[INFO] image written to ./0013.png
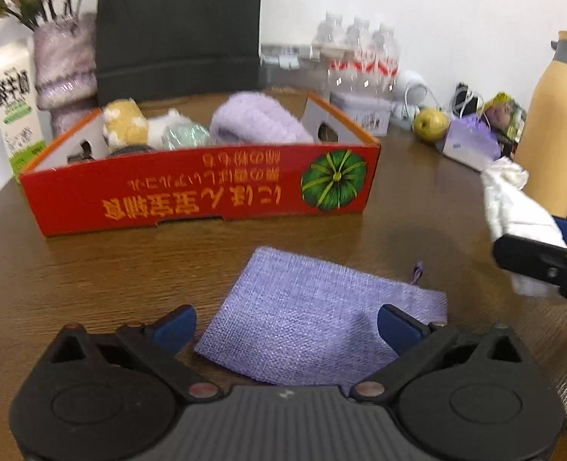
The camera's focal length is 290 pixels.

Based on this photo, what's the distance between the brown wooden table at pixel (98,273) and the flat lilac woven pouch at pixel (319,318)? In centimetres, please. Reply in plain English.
A straight line from the brown wooden table at pixel (98,273) to the flat lilac woven pouch at pixel (319,318) would be 16.5 centimeters long.
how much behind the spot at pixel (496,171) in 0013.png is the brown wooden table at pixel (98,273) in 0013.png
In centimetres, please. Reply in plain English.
The camera's distance to the brown wooden table at pixel (98,273) in 0013.png is greater than its distance to the spot at pixel (496,171) in 0013.png by 5.4 centimeters.
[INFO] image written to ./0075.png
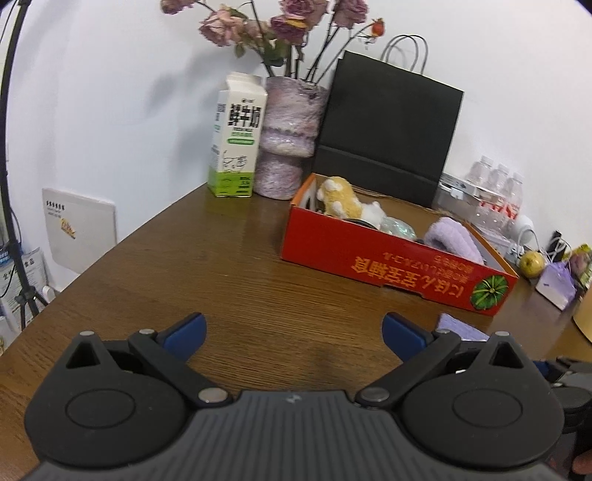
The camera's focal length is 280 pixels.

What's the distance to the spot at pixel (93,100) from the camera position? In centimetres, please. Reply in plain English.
The range from the camera to the spot at pixel (93,100) is 56.4 centimeters.
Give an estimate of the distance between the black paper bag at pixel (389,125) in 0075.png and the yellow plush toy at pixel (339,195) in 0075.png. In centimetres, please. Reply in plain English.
The 3D distance between the black paper bag at pixel (389,125) in 0075.png and the yellow plush toy at pixel (339,195) in 0075.png comes to 17.9 centimeters.
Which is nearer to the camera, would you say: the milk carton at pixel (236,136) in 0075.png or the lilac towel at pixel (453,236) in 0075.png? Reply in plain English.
Comparing the milk carton at pixel (236,136) in 0075.png and the lilac towel at pixel (453,236) in 0075.png, the smaller distance from the camera belongs to the lilac towel.
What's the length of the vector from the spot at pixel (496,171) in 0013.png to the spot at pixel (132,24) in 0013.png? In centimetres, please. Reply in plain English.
The spot at pixel (132,24) in 0013.png lies at a distance from the spot at pixel (496,171) in 0013.png of about 45.7 centimeters.
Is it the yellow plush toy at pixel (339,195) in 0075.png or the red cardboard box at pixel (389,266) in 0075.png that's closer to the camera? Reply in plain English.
Between the red cardboard box at pixel (389,266) in 0075.png and the yellow plush toy at pixel (339,195) in 0075.png, the nearer to the camera turns out to be the red cardboard box.
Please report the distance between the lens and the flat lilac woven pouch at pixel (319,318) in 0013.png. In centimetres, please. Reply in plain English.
The estimated depth of the flat lilac woven pouch at pixel (319,318) in 0013.png from the camera is 16.4 centimeters.
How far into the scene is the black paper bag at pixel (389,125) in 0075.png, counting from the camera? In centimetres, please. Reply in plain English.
The black paper bag at pixel (389,125) in 0075.png is at a depth of 45.8 centimeters.
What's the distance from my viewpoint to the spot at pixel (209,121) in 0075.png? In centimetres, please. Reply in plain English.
In camera coordinates, the spot at pixel (209,121) in 0075.png has a depth of 58.7 centimeters.
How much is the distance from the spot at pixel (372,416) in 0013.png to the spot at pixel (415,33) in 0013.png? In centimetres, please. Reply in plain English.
Going straight from the spot at pixel (372,416) in 0013.png to the spot at pixel (415,33) in 0013.png covers 71.4 centimeters.
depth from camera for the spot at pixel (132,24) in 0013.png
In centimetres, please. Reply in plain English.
The image puts the spot at pixel (132,24) in 0013.png at a depth of 28.5 centimeters.
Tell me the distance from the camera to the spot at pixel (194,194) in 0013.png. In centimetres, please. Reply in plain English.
The distance between the camera and the spot at pixel (194,194) in 0013.png comes out to 21.6 centimeters.
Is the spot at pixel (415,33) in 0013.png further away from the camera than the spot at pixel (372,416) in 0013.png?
Yes.
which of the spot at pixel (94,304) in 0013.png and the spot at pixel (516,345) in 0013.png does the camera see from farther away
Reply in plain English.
Ranking the spot at pixel (94,304) in 0013.png and the spot at pixel (516,345) in 0013.png by depth, the farther comes out as the spot at pixel (94,304) in 0013.png.
